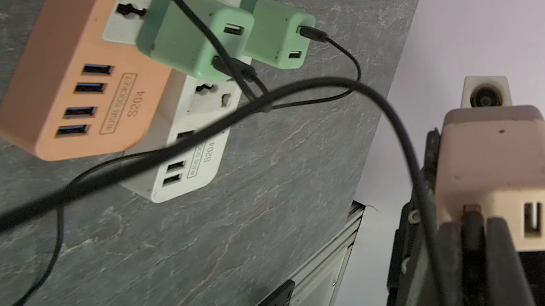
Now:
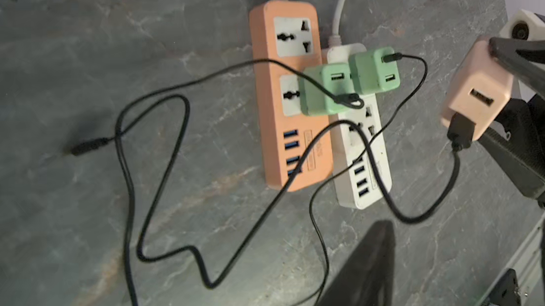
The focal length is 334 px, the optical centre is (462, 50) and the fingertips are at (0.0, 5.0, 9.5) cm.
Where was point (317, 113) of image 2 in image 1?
[168, 62]
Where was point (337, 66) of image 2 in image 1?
[238, 12]
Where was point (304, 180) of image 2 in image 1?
[82, 147]
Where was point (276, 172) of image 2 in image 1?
[31, 116]
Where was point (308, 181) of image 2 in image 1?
[88, 150]
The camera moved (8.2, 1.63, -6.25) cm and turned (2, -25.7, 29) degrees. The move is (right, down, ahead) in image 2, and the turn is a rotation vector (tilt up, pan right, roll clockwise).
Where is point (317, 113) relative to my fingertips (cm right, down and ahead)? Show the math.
Match in image 1: (168, 62)
Lens distortion: small
With the camera's turn undone = (168, 62) rotated by (-2, 25.7, -29) degrees = (396, 149)
Disparity in x = 396 − 317 = 79 px
Pixels from centre = 396 − 462 = -66 px
Depth = (focal length × move right − pixels from centre × move ahead) ÷ disparity = (334 × 8.2 − (-66) × (-6.25)) ÷ 79 = (2738.8 − 412.5) ÷ 79 = 2326.3 ÷ 79 = 29.4 cm
Right of the camera ≈ -12.8 cm
Down from the camera ≈ 5.3 cm
From the fingertips = (right, down, depth) − fingertips = (-12.8, 5.3, 29.4) − (0.0, 5.0, 9.5) = (-12.8, 0.3, 19.9) cm
Between the fingers? no
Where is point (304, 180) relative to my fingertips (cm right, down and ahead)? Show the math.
Match in image 1: (82, 147)
Lens distortion: small
With the camera's turn undone = (82, 147) rotated by (-2, 25.7, -29) degrees = (379, 231)
Disparity in x = 379 − 304 = 75 px
Pixels from centre = 379 − 462 = -83 px
Depth = (focal length × move right − pixels from centre × move ahead) ÷ disparity = (334 × 8.2 − (-83) × (-6.25)) ÷ 75 = (2738.8 − 518.75) ÷ 75 = 2220.05 ÷ 75 = 29.6 cm
Right of the camera ≈ -14.0 cm
Down from the camera ≈ 10.9 cm
From the fingertips = (right, down, depth) − fingertips = (-14.0, 10.9, 29.6) − (0.0, 5.0, 9.5) = (-14.0, 5.9, 20.1) cm
Between the fingers? no
